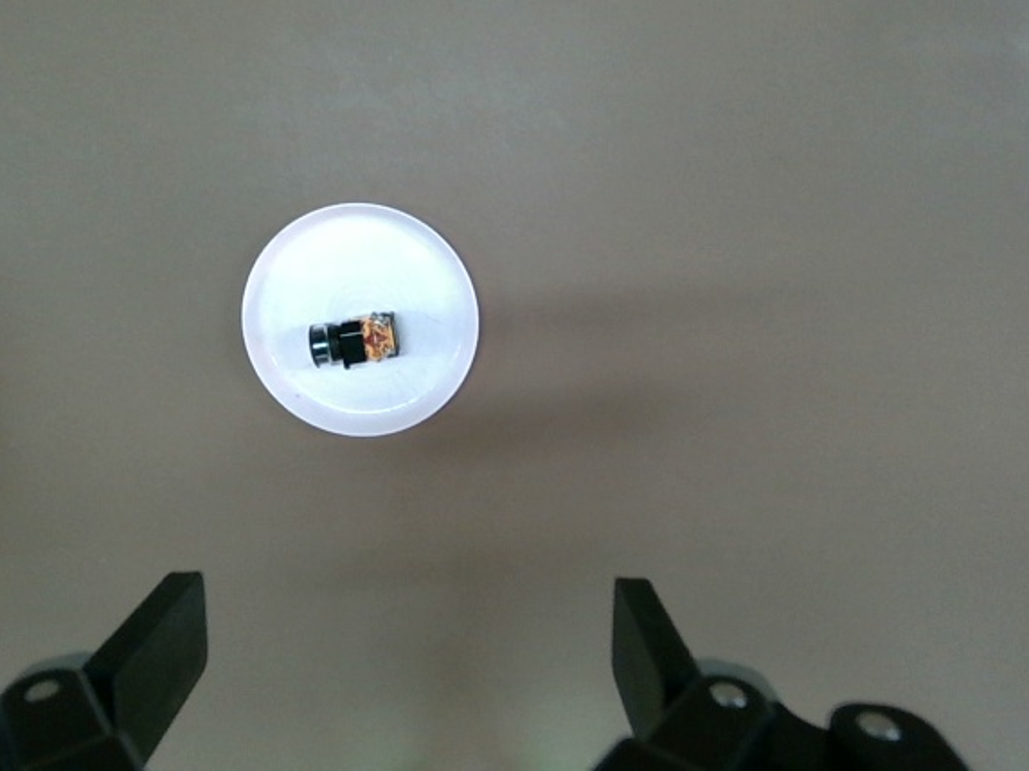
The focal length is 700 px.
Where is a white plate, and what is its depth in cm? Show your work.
Position in the image: (342, 263)
Edge pixels: (243, 319), (477, 319)
Size in the image = 477 - 243 = 234 px
Physical size ≈ 18.4 cm
Distance = focal length × physical size / size in the image = 700 × 18.4 / 234 = 55.0 cm
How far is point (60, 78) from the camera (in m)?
0.527
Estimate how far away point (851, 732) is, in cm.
9.6
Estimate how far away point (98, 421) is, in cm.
57.8
